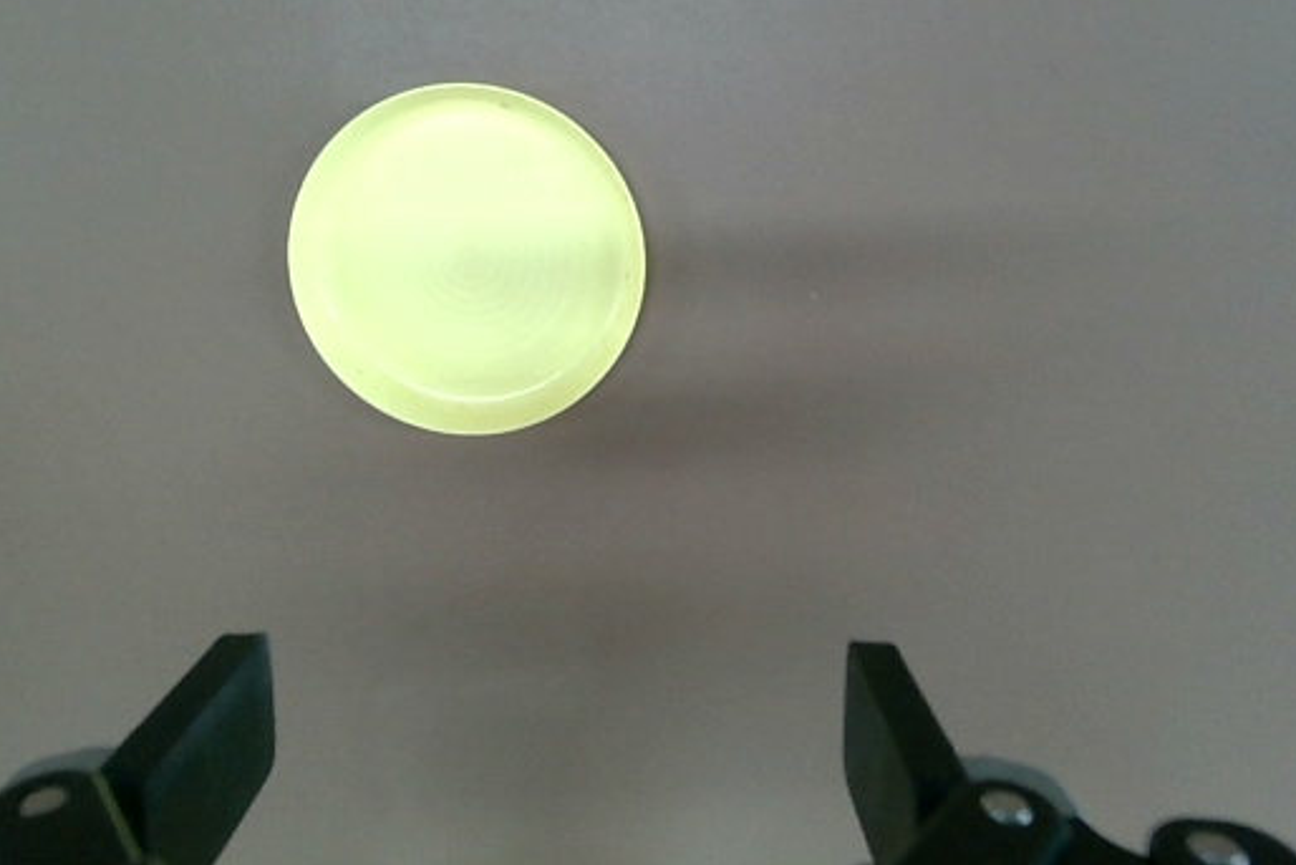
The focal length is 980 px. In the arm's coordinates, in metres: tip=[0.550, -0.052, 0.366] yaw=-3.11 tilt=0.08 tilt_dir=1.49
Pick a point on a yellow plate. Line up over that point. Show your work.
Yellow plate: pixel (465, 228)
Where the gripper would land: (610, 286)
Gap right in the image ≈ -0.077 m
Gap up in the image ≈ 0.032 m
Image right, in the arm's axes = (cos(yaw), sin(yaw)) = (cos(-3.11), sin(-3.11)) = (-1.000, -0.032)
Image up, in the arm's axes = (-sin(yaw), cos(yaw)) = (0.032, -1.000)
Move = gap right · image right + gap up · image up = -0.077 · (-1.000, -0.032) + 0.032 · (0.032, -1.000) = (0.078, -0.030) m
Goal = tip + move = (0.550, -0.052) + (0.078, -0.030) = (0.628, -0.082) m
Length of the move = √(0.078² + (-0.030)²) = 0.084 m
Already lined up (within 0.02 m)? 0.084 ≥ 0.02, so no
